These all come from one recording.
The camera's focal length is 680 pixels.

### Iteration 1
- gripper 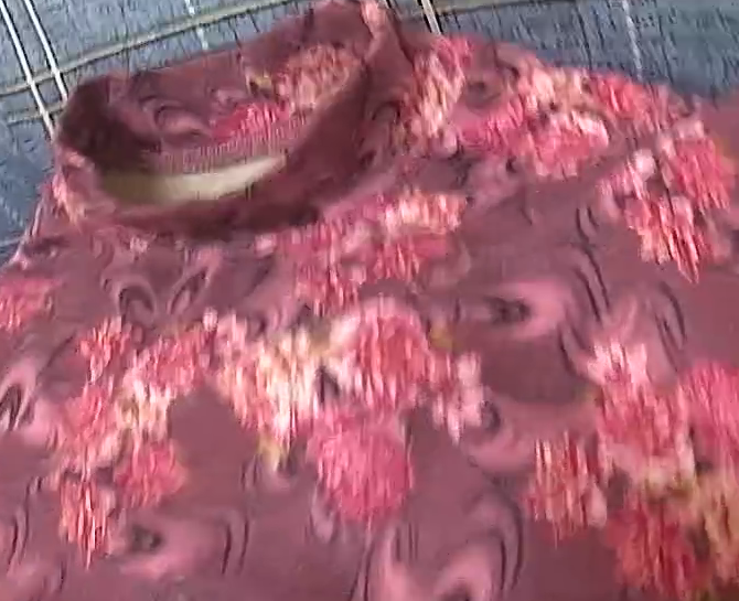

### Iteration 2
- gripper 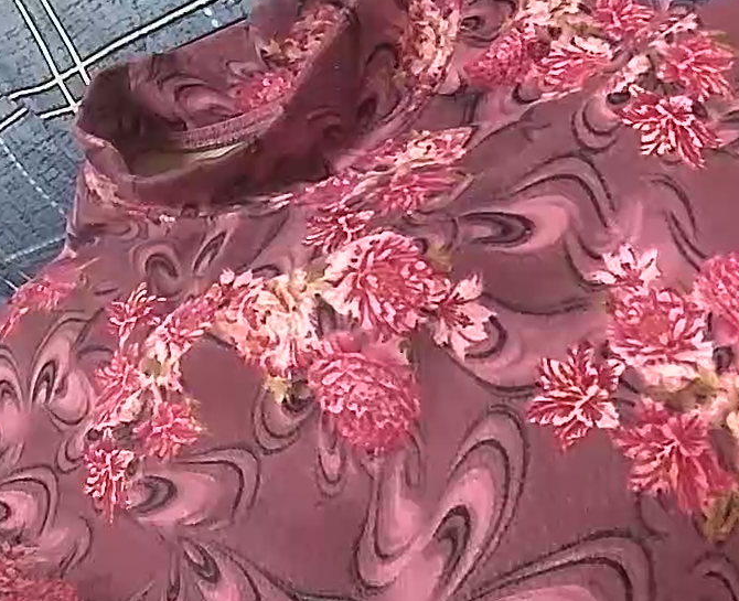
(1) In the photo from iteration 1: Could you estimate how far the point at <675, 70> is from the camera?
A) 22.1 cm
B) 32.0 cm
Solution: A
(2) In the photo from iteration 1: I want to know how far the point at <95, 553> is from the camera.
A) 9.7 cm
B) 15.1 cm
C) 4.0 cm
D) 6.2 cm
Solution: B
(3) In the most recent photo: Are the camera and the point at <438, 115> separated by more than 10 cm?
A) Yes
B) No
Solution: A
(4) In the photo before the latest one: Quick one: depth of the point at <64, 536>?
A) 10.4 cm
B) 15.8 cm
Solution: B
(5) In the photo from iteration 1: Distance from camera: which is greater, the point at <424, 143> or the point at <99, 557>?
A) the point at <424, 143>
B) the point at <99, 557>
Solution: A
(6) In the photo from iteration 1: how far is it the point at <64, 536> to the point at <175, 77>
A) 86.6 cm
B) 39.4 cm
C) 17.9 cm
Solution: C
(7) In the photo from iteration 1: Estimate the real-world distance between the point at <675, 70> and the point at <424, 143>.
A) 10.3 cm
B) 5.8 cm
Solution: A
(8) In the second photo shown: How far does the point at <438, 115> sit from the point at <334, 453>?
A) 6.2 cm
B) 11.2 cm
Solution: B
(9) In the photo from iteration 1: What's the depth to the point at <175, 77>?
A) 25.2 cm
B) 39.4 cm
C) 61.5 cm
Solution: A
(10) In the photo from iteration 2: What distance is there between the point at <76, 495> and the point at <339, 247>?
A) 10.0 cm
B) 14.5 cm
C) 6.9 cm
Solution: A
